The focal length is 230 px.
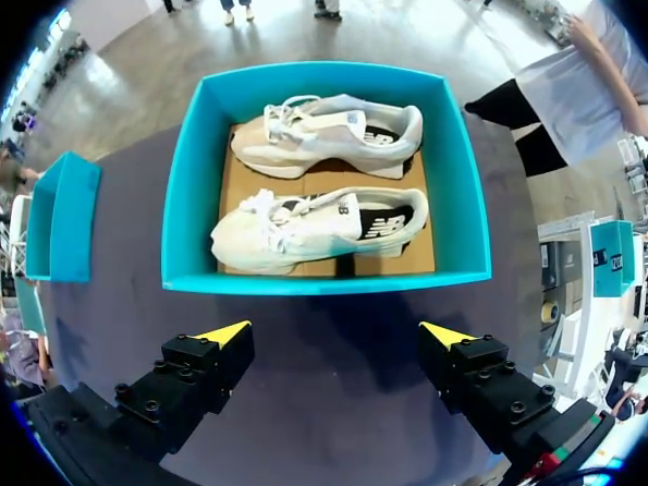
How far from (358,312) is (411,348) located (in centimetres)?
11.3

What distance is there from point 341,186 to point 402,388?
36.1 centimetres

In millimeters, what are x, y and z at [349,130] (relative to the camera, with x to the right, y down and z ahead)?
(29, -135, 251)

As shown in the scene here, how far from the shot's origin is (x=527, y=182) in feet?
1.239

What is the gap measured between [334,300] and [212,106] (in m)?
0.367

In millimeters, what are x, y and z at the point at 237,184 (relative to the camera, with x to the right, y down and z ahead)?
(-145, -97, 359)

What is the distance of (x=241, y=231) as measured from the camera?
280mm

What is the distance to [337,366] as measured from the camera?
1.078ft

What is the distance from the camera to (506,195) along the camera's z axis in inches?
14.54

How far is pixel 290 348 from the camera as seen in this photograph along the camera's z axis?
33.2 centimetres

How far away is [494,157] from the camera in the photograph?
1.242 feet

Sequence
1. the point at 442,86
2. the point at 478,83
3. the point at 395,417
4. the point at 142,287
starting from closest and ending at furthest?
1. the point at 442,86
2. the point at 395,417
3. the point at 142,287
4. the point at 478,83

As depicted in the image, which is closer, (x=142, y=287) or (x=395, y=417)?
(x=395, y=417)

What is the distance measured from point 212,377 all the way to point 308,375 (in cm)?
30.5

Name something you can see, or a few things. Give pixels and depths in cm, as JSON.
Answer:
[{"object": "shoebox", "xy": [186, 193], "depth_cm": 25.4}]

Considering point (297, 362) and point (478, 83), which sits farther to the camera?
point (478, 83)

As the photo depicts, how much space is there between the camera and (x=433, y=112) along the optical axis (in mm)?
294

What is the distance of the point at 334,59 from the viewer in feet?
4.355
